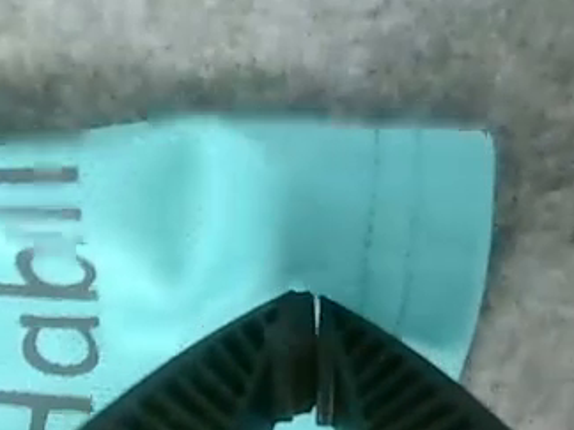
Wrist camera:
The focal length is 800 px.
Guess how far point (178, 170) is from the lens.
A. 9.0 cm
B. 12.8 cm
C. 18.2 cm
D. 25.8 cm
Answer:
B
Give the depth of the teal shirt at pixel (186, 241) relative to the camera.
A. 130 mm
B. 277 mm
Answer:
A
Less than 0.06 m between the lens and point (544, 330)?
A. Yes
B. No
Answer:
B
